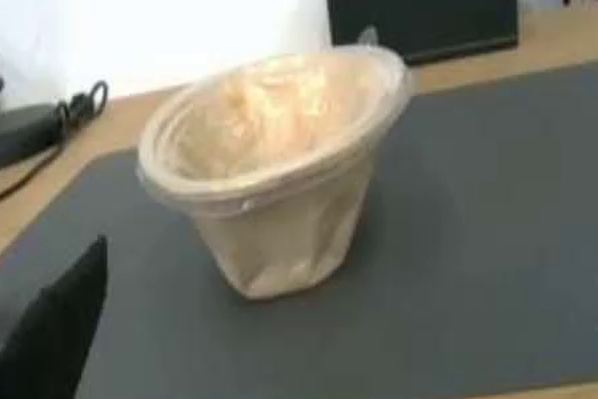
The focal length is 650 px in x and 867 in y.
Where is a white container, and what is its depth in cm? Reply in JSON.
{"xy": [205, 152], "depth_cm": 40.2}
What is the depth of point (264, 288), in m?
0.34
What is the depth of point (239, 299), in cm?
36.6
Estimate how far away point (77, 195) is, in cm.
56.6
